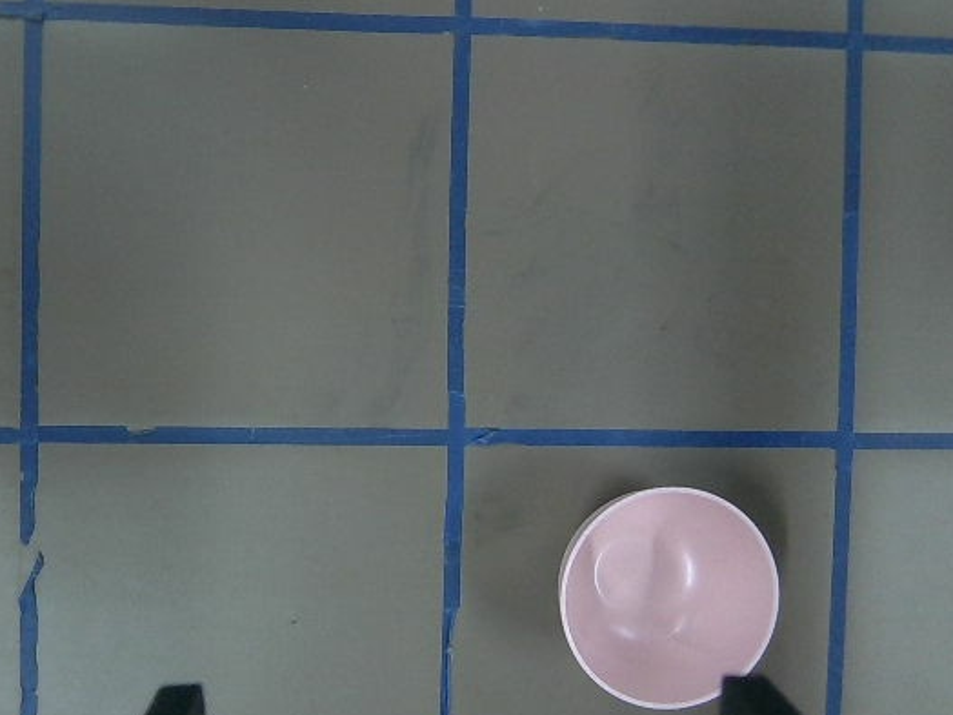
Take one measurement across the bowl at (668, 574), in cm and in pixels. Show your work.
Actual size ≈ 12.0 cm
Edges: (668, 488), (668, 708)
Size in pixels = 708 - 488 = 220 px
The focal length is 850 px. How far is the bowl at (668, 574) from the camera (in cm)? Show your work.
Depth = focal length × actual size / size in pixels = 850 × 12.0 / 220 = 46.4 cm
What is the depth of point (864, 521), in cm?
50.8
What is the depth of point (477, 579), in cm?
49.6
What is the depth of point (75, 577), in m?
0.482
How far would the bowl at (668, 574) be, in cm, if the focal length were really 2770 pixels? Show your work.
Depth = focal length × actual size / size in pixels = 2770 × 12.0 / 220 = 151.1 cm
